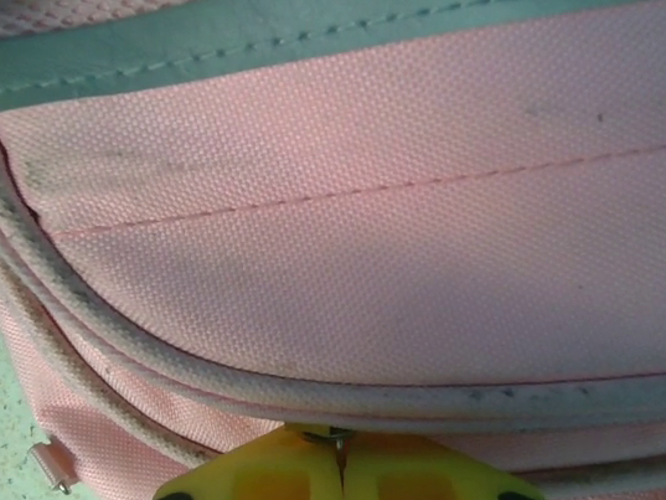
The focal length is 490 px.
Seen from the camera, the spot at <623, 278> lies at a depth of 7.5 cm.
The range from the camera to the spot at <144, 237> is 8.1 cm.
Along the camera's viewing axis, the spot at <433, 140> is 7.1 cm out.
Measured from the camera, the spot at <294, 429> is 8.2 cm away.
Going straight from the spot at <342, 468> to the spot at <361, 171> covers 4.4 cm.
